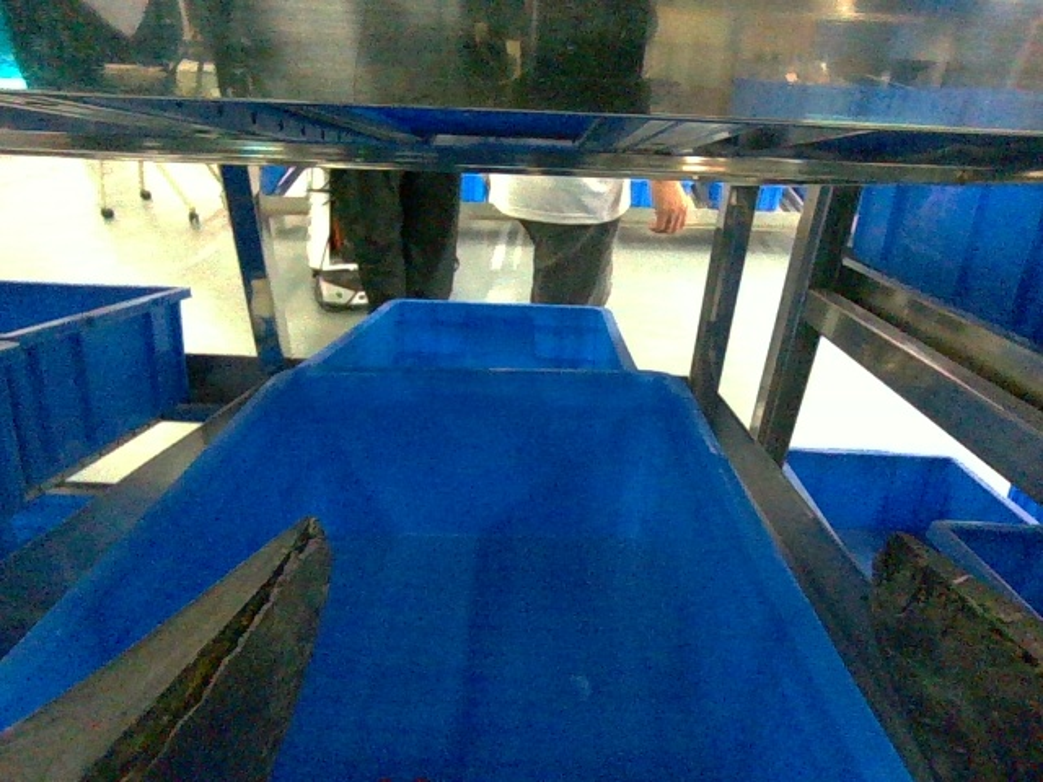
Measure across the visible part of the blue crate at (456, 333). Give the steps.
Physical span: about 34.2 cm
Endpoints: (349, 333), (620, 335)
Apparent span = sqrt((620 - 349)^2 + (335 - 333)^2) = 271 px
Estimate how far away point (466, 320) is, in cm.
100.2
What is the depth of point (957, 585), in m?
0.088
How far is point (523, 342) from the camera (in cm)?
101.7
